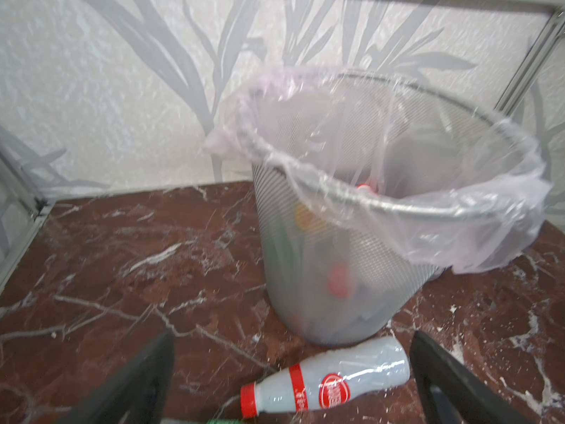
Input: How far off is pixel (105,31) from whoever took this picture?
Output: 39.9 centimetres
Input: how far apart pixel (102,99) and pixel (506,166)
Output: 61.2 centimetres
Input: What depth does the camera see pixel (323,344) at?
Output: 33.7 centimetres
Input: Find out if pixel (506,166) is farther than 38 centimetres from the camera
Yes or no?
Output: No
